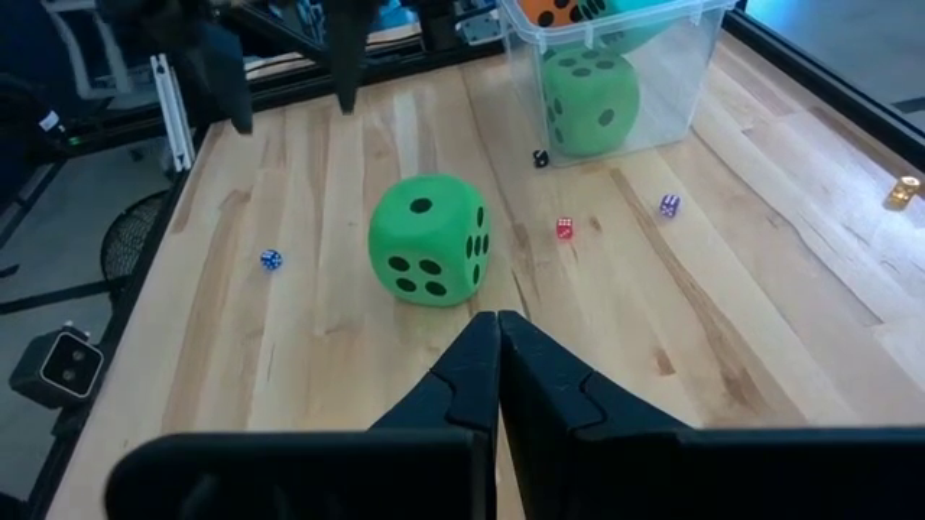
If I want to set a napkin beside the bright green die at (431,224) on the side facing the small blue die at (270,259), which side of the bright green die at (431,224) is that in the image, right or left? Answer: left
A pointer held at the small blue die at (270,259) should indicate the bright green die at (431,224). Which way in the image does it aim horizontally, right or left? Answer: right
